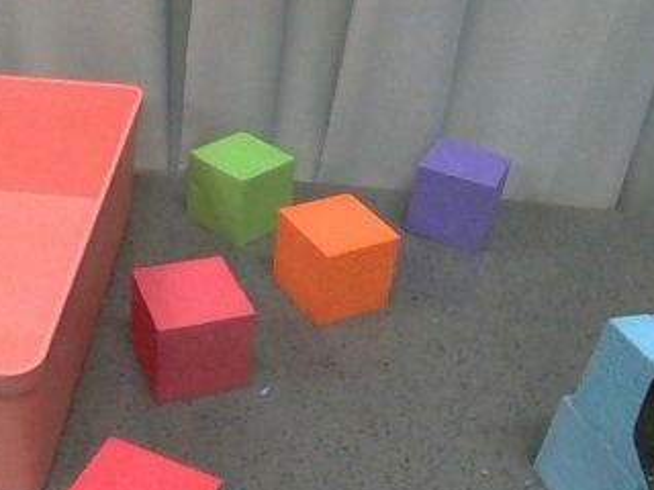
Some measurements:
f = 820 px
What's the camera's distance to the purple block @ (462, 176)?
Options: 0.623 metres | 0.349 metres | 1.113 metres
0.623 metres
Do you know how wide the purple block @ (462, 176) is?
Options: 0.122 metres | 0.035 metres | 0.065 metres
0.065 metres
